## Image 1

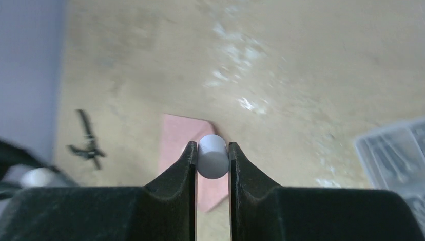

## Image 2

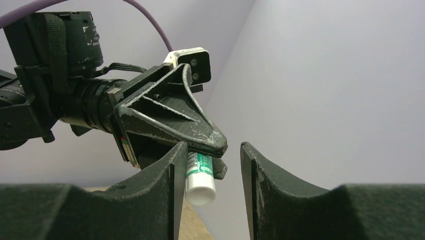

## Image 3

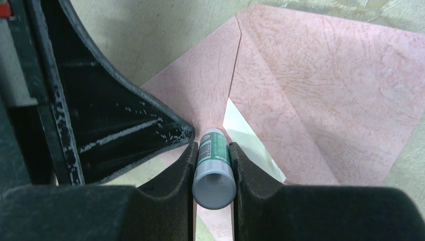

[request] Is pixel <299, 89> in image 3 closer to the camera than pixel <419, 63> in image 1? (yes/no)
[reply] yes
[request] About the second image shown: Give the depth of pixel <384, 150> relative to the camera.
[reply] 46.1 cm
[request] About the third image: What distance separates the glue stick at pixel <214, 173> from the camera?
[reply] 9.9 cm
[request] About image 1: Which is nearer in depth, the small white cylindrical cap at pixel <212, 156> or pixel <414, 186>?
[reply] the small white cylindrical cap at pixel <212, 156>
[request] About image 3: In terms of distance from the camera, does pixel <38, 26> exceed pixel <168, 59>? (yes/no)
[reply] no
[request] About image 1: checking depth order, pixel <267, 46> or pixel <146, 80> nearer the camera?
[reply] pixel <267, 46>
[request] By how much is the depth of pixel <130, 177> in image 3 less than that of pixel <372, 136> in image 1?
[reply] 6.6 cm
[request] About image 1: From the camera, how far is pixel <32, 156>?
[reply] 28.8 cm
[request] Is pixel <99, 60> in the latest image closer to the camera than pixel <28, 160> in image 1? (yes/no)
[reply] yes
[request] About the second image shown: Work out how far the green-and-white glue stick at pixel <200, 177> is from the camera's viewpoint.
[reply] 13.5 cm
